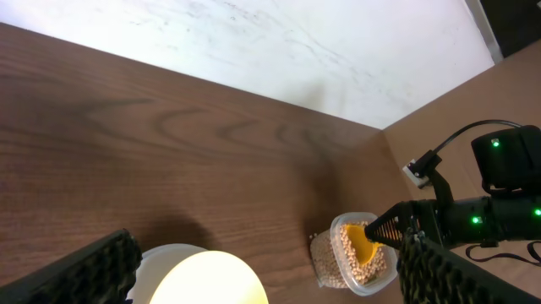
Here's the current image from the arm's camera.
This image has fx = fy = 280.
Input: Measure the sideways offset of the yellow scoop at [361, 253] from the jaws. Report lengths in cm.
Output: Right: 14.3 centimeters
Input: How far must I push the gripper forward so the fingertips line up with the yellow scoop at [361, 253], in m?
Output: Around 0.256 meters
